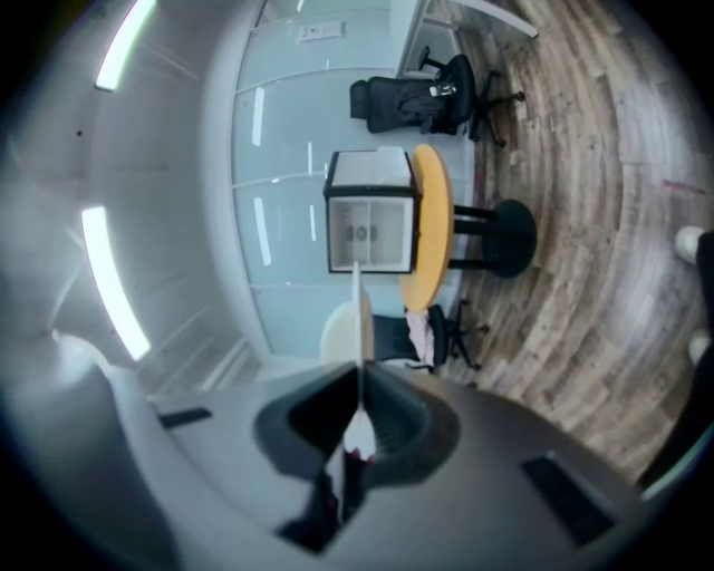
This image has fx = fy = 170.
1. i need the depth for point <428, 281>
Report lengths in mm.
Close to 685 mm.
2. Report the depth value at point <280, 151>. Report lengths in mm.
Around 1173 mm.
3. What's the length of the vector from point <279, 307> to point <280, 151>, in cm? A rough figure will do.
The distance is about 158 cm.
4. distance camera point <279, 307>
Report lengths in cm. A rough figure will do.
It's about 180 cm away.
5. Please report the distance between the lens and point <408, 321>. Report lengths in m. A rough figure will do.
The depth is 1.60 m.
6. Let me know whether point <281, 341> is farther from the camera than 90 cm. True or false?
True.
